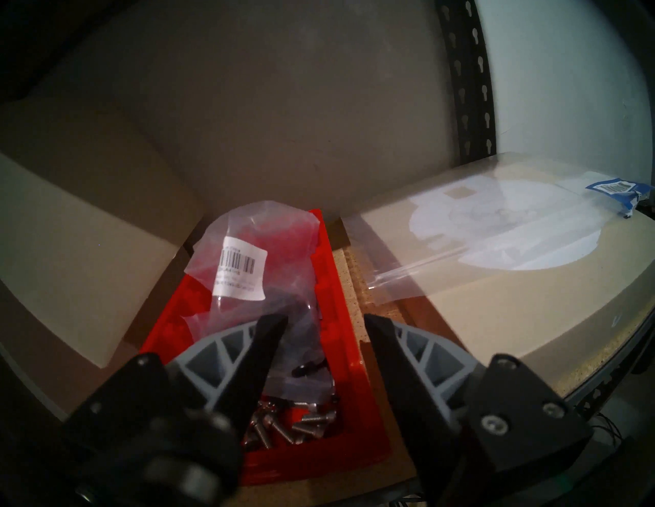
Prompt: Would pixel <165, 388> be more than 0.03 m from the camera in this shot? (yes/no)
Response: yes

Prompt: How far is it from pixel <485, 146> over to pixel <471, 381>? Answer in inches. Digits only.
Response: 15.0

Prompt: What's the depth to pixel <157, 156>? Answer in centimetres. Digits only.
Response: 26.0

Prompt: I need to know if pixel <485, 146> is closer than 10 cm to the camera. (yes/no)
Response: no

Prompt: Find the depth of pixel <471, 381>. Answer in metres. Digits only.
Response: 0.068

